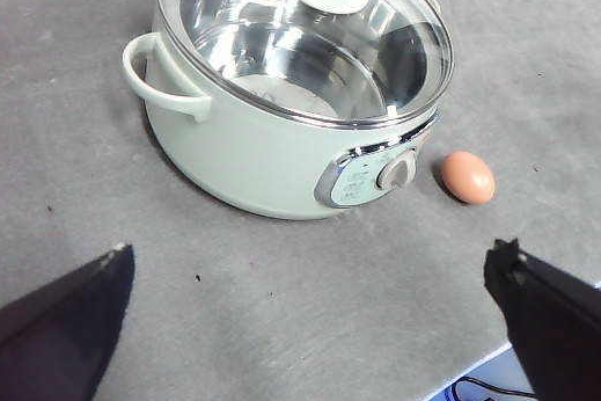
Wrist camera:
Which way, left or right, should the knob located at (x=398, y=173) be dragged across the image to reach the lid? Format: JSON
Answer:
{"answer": "left"}
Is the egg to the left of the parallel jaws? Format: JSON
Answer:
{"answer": false}
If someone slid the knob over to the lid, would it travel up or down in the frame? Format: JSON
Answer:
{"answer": "up"}
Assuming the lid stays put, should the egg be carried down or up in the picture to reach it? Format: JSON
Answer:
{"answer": "up"}
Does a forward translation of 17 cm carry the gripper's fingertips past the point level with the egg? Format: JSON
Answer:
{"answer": false}
